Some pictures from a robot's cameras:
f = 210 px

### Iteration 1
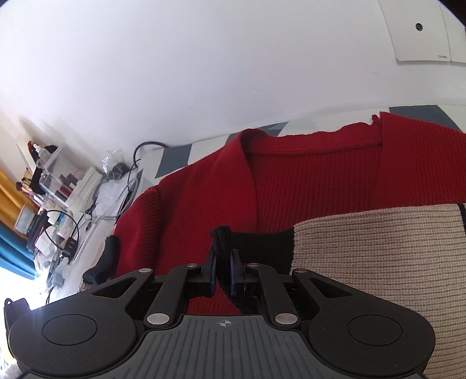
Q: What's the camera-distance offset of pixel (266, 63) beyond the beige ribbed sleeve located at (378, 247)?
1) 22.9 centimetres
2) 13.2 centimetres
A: 2
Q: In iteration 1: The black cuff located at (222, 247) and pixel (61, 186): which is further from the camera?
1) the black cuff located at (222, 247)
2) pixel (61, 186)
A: 2
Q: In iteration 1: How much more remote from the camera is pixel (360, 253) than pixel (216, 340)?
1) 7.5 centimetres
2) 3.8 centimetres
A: 1

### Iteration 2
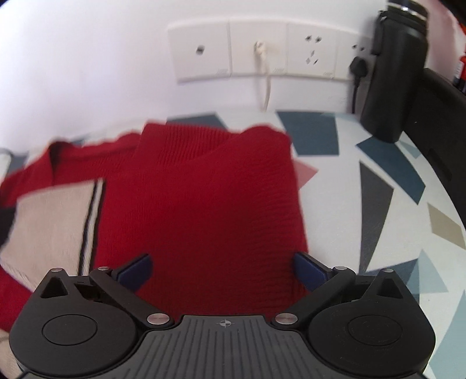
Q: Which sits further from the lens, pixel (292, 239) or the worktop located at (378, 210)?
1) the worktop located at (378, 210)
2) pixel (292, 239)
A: 1
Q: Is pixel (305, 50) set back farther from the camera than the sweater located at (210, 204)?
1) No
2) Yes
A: 2

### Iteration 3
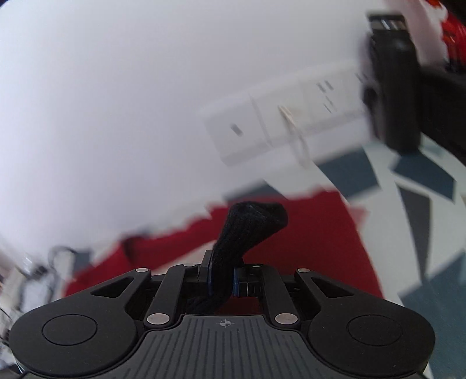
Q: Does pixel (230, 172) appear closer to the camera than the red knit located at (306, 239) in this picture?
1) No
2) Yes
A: 1

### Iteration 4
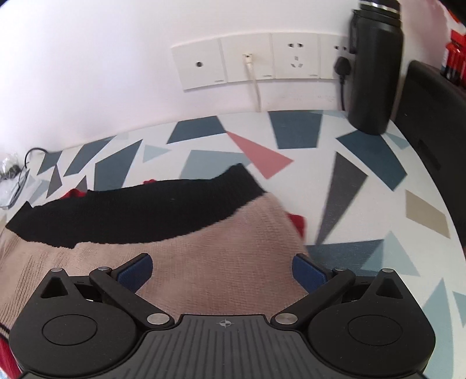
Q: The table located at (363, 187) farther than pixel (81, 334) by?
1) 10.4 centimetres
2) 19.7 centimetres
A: 2
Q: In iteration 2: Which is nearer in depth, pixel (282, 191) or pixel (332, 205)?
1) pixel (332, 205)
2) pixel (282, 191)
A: 2
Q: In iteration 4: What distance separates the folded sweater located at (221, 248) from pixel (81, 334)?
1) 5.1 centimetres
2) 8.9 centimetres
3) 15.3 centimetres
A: 3
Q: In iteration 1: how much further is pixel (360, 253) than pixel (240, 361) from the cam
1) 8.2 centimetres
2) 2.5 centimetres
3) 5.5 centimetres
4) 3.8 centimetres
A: 1
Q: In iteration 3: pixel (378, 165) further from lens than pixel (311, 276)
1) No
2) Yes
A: 2
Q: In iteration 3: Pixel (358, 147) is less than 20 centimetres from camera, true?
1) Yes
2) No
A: 2
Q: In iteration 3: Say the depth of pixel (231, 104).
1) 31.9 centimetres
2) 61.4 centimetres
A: 1
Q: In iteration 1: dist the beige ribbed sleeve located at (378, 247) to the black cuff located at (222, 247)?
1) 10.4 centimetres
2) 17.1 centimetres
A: 1
